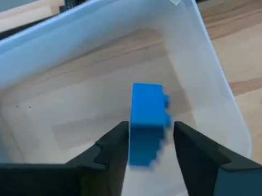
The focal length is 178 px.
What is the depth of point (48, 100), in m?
0.166
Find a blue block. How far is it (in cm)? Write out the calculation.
Pixel: (147, 109)
Opposite edges: (146, 168), (153, 83)
Size in the image = √((153 - 146)² + (168 - 83)²) = 85 px
True size ≈ 5.4 cm
Depth = focal length × true size / size in the image = 178 × 5.4 / 85 = 11.3 cm
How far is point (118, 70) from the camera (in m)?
0.166
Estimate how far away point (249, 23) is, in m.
0.168
